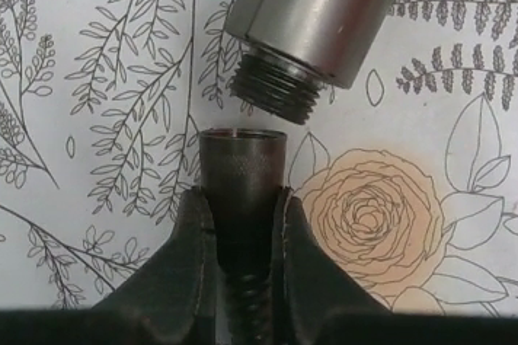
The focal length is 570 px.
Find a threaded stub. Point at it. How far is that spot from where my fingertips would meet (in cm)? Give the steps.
Where the fingertips would meet: pixel (249, 209), depth ≈ 14.9 cm
Threaded stub: pixel (278, 86), depth ≈ 12.8 cm
Forward = object depth - fingertip depth = 12.8 - 14.9 = -2.1 cm
Right of the fingertips ≈ 0.7 cm
Down from the fingertips ≈ -3.0 cm
Distance = sqrt(forward^2 + right^2 + down^2) = sqrt((-2.1)^2 + 0.7^2 + (-3.0)^2) = 3.7 cm
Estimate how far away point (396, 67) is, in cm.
15.0
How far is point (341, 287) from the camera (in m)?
0.087
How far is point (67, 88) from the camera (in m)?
0.158
